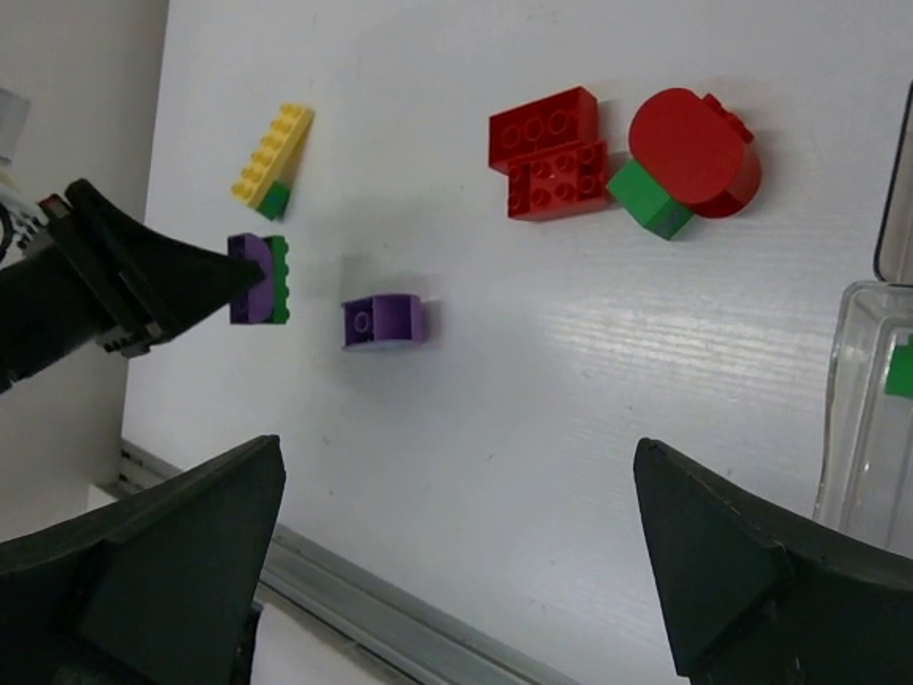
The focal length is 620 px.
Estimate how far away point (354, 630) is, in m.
0.471
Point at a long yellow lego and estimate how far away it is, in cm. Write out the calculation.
Position in the image: (286, 132)
Opposite edges: (243, 201), (301, 106)
Apparent size = sqrt((301 - 243)^2 + (201 - 106)^2) = 111 px
True size: about 9.3 cm
Distance from the camera = focal length * true size / apparent size = 620 * 9.3 / 111 = 51.9 cm
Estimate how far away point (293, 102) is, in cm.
54.0
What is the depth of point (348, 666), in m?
0.453
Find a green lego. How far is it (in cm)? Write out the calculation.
Position in the image: (632, 187)
Opposite edges: (616, 173), (678, 229)
Apparent size = sqrt((678 - 616)^2 + (229 - 173)^2) = 84 px
True size: about 4.2 cm
Distance from the camera = focal length * true size / apparent size = 620 * 4.2 / 84 = 31.0 cm
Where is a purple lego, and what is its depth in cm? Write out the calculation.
Position in the image: (388, 321)
Opposite edges: (345, 323), (424, 320)
Apparent size = sqrt((424 - 345)^2 + (323 - 320)^2) = 79 px
True size: about 5.5 cm
Distance from the camera = focal length * true size / apparent size = 620 * 5.5 / 79 = 43.2 cm
